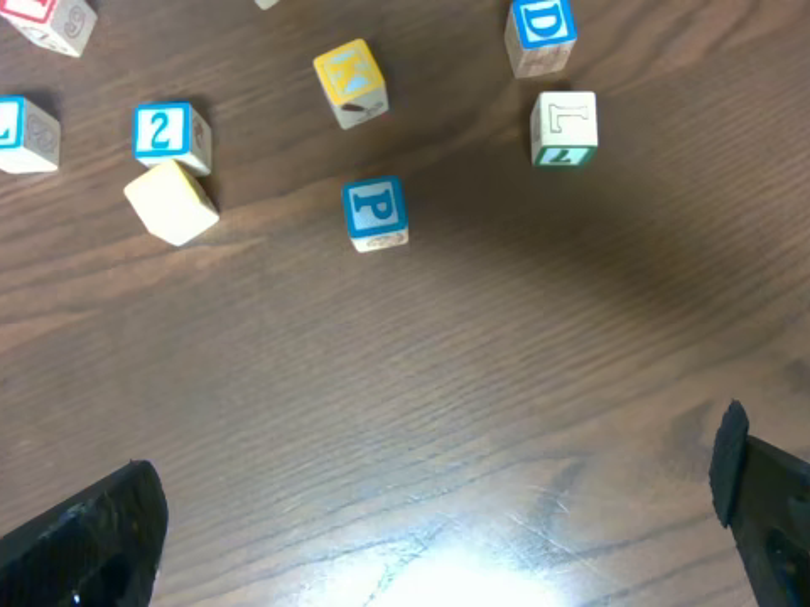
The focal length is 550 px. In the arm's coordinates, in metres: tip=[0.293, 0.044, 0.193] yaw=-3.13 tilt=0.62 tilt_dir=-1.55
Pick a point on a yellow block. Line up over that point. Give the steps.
Yellow block: at (346, 68)
Where the gripper would land: (433, 438)
Error right in the picture ≈ -0.047 m
Error up in the picture ≈ 0.194 m
Picture right, in the arm's axes = (cos(yaw), sin(yaw)) = (cos(-3.13), sin(-3.13)) = (-1.000, -0.012)
Picture up, in the arm's axes = (-sin(yaw), cos(yaw)) = (0.012, -1.000)
Move = error right × picture right + error up × picture up = -0.047 × (-1.000, -0.012) + 0.194 × (0.012, -1.000) = (0.049, -0.193) m
New position = tip + move = (0.293, 0.044) + (0.049, -0.193) = (0.342, -0.149) m
Distance to move = √(0.049² + (-0.193)²) = 0.199 m
Already lined up (within 0.02 m)? 0.199 ≥ 0.02, so no
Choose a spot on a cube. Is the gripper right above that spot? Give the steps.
Cube: at (171, 135)
Where the gripper would land: (433, 438)
Error right in the picture ≈ -0.139 m
Error up in the picture ≈ 0.156 m
Picture right, in the arm's axes = (cos(yaw), sin(yaw)) = (cos(-3.13), sin(-3.13)) = (-1.000, -0.012)
Picture up, in the arm's axes = (-sin(yaw), cos(yaw)) = (0.012, -1.000)
Move = error right × picture right + error up × picture up = -0.139 × (-1.000, -0.012) + 0.156 × (0.012, -1.000) = (0.141, -0.154) m
New position = tip + move = (0.293, 0.044) + (0.141, -0.154) = (0.434, -0.110) m
Distance to move = √(0.141² + (-0.154)²) = 0.209 m
Lined up (within 0.02 m)? 0.209 ≥ 0.02, so no
